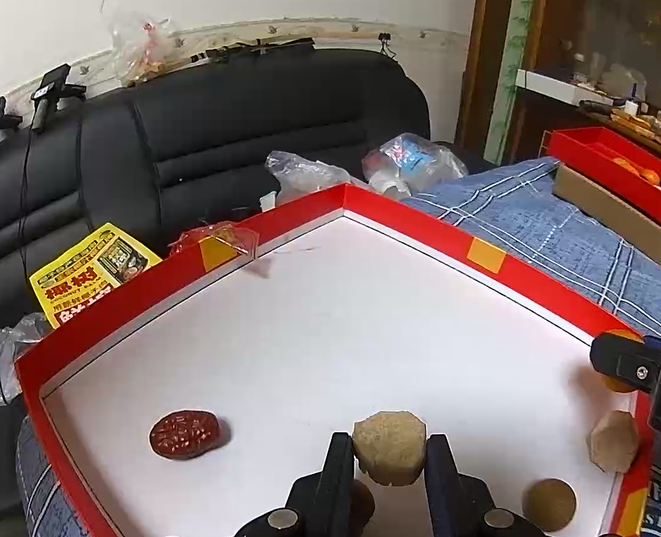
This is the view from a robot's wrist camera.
Question: I want to know how far the point at 113,313 is from the camera. Roughly is fine. Reply in plain English.
Answer: 179 mm from the camera.

Question: Which one is less deep in the scene, the point at 512,79 or the point at 521,405? Reply in plain English.
Answer: Pretty sure it's the point at 521,405.

Question: The point at 624,302 vs the point at 213,521: is the first one farther from the camera? Answer yes or no.
Answer: yes

Question: Give the 3D distance separating the point at 280,388 and the point at 512,79. Roughly is fine. Reply in plain English.
Answer: About 1437 mm.

Question: Let me know the depth of the point at 576,454. Roughly is fine. Reply in plain English.
Answer: Somewhere near 140 mm.

Question: Find the distance between the point at 280,388 and the camera. Roughly is fine. Reply in plain English.
Answer: I'd say 169 mm.

Question: Between the point at 213,521 and the point at 624,302, what's the distance? Roughly is fine. Reply in plain English.
Answer: Looks like 328 mm.

Question: Quick check: how far is the point at 576,454 from the point at 521,405? Roughly is fine. Reply in plain English.
Answer: My estimate is 40 mm.

